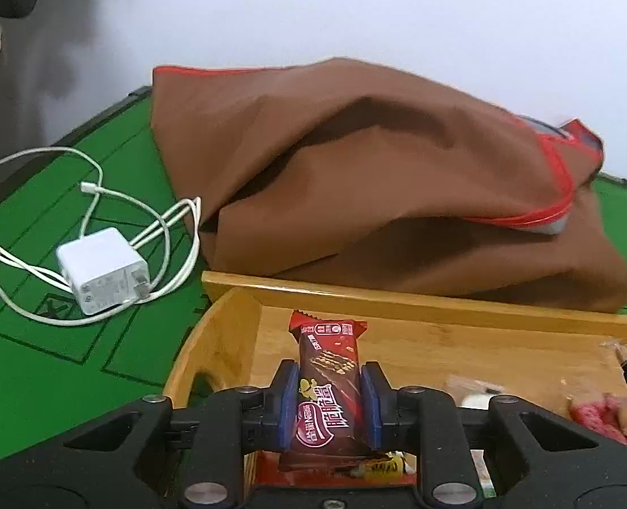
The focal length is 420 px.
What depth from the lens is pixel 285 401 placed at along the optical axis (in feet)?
0.358

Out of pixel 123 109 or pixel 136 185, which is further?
pixel 123 109

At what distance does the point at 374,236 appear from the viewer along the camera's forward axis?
0.273m

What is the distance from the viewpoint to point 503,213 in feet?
0.830

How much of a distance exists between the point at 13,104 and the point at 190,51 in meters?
0.478

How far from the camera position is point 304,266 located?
0.282 metres

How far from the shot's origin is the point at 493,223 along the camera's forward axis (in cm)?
25.9

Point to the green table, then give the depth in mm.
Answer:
[23, 358], 231 mm

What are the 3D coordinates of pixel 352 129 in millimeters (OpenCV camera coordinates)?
(27, -88, 286)

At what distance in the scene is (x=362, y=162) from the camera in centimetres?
26.8

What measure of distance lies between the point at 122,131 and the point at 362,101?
409 millimetres

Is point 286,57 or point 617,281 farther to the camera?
point 286,57

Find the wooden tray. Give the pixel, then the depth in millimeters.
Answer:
(426, 305), 283 millimeters

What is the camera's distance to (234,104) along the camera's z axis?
345 mm

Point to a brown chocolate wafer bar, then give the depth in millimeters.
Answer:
[327, 381], 146 millimeters

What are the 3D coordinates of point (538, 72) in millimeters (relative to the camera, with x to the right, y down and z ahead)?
(382, -318, 608)

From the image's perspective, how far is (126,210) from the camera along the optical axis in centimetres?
38.3

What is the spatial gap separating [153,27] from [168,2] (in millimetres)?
54

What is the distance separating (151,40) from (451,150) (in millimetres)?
624

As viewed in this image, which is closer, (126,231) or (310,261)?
(310,261)
